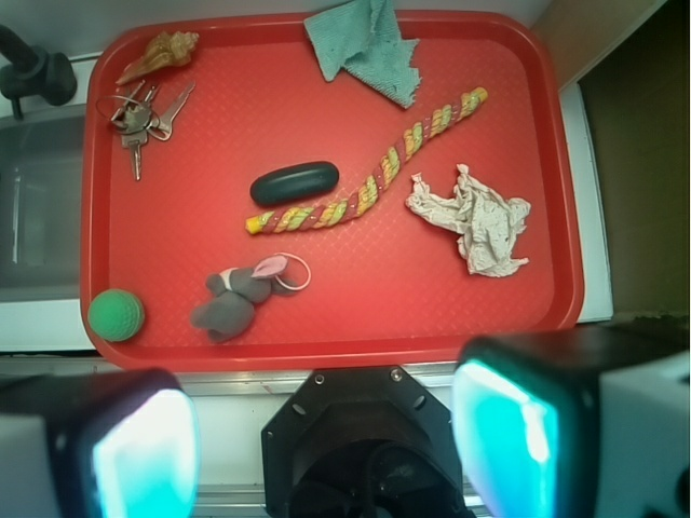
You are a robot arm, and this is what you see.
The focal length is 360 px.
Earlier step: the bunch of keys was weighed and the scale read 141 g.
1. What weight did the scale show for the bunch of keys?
The scale showed 141 g for the bunch of keys.
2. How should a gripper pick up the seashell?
Grip it gently around its widest part so that it doesn't chip or slip.
3. Let me know the depth of the point at (100, 275). Give it in centimetres.
28.8 cm
4. How far away from the viewer does the green ball at (114, 313) sit, in centimetres?
25.9 cm
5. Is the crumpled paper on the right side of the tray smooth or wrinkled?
Wrinkled
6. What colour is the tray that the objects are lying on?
Red
7. How far is the green ball at (114, 313) located from the point at (36, 136), in centimetres?
20.3 cm
